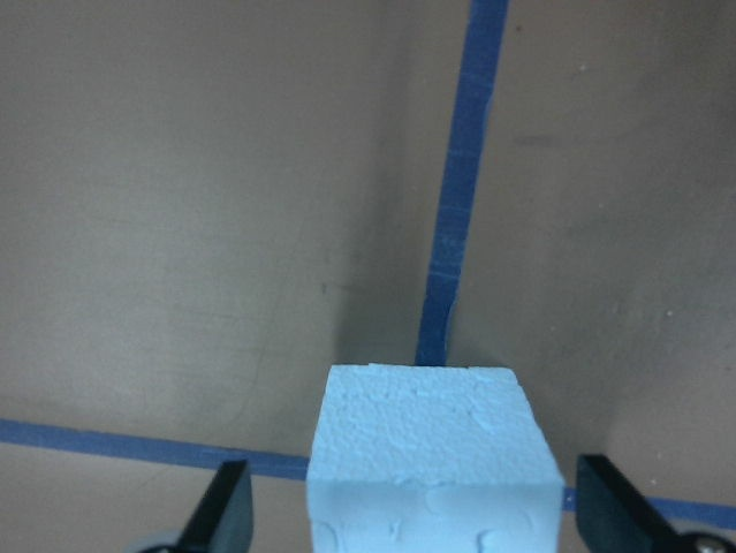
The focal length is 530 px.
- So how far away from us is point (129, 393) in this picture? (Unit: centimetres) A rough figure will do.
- Depth: 18 cm.
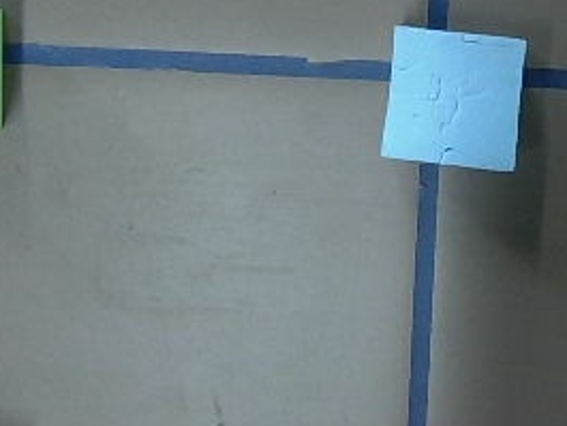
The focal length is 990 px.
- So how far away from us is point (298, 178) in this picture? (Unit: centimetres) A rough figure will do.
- Depth: 50 cm.
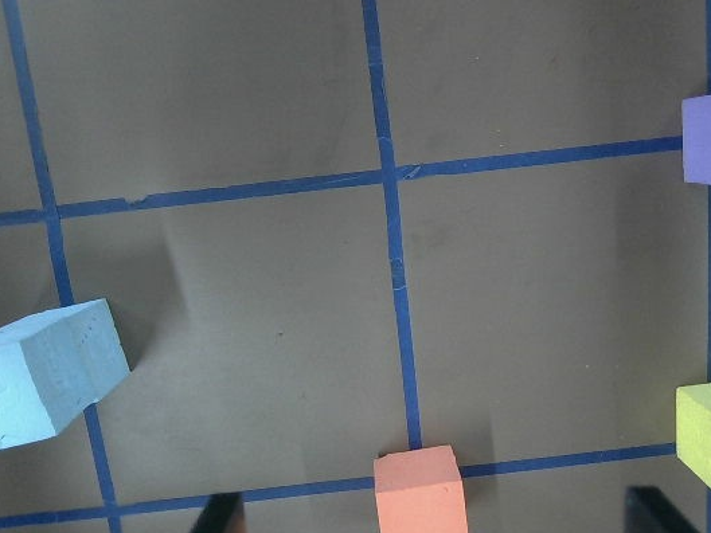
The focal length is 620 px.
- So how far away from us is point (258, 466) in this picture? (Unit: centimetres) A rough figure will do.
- Depth: 49 cm.
